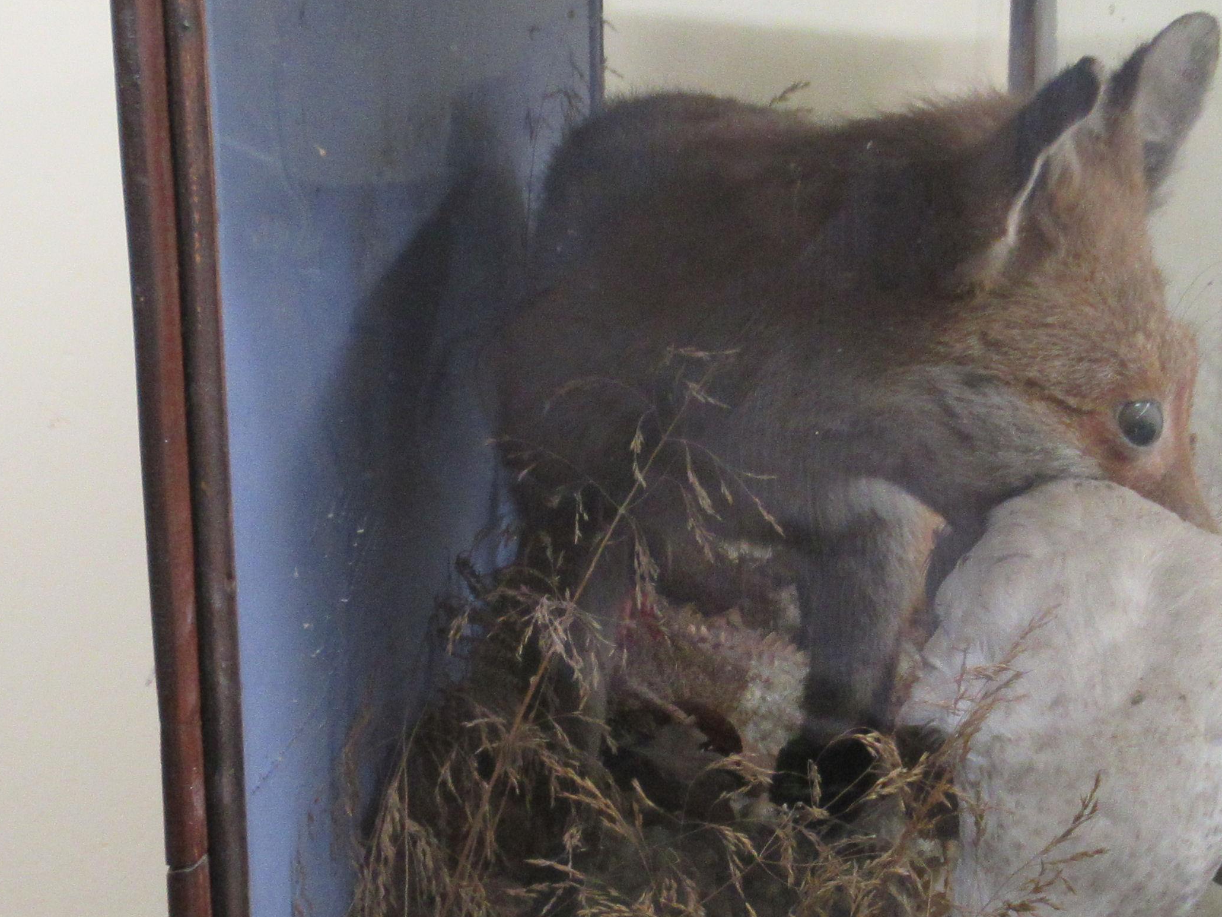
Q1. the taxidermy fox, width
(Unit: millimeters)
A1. 179

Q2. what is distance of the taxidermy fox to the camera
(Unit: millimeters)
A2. 590

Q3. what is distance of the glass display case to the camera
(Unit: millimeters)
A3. 596

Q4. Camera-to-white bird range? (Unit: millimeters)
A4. 615

